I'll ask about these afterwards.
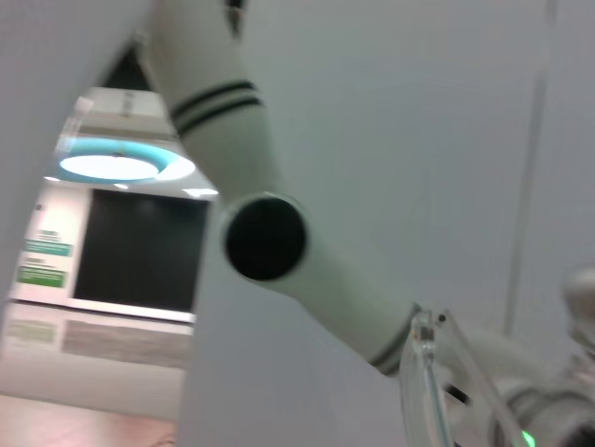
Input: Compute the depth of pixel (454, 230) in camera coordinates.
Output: Around 68.2 cm.
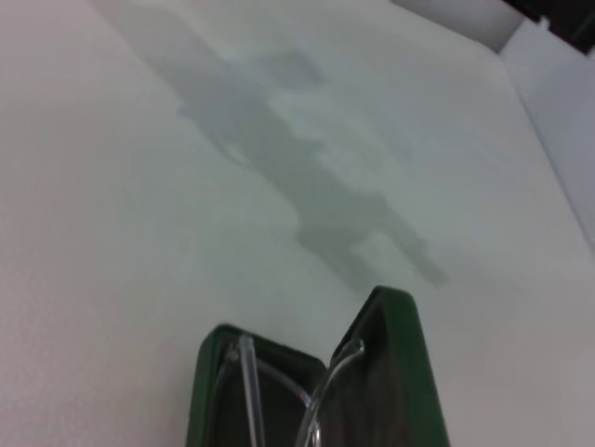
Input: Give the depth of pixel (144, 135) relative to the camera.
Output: Around 33.4 cm.
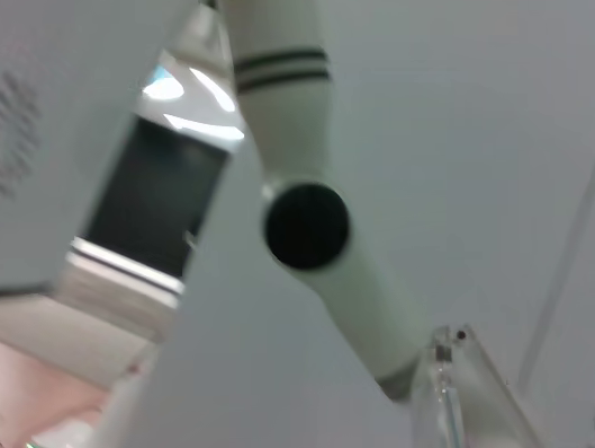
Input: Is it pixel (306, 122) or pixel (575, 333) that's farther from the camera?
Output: Pixel (575, 333).
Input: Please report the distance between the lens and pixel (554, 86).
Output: Around 75.1 cm.
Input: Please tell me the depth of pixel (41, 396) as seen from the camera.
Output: Around 309.9 cm.
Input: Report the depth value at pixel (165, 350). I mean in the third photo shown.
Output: Around 77.5 cm.
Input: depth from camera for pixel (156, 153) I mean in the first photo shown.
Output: Around 412.5 cm.
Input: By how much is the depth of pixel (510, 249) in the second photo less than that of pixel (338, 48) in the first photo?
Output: 29.7 cm.
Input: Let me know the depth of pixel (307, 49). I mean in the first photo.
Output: Around 74.1 cm.
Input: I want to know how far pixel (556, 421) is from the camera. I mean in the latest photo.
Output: Around 71.6 cm.
